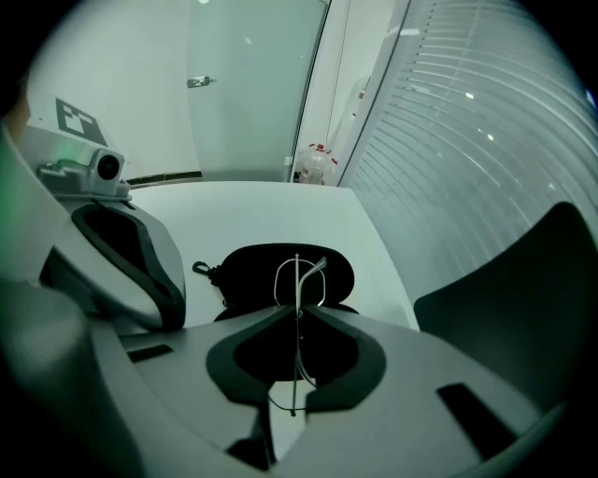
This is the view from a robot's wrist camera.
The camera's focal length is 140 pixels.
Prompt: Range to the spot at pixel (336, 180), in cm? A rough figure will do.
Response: ~41cm

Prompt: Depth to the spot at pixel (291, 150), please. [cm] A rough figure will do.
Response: ~111cm

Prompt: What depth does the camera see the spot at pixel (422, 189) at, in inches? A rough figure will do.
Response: ~7in

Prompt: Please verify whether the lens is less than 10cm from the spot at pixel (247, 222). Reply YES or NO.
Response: NO

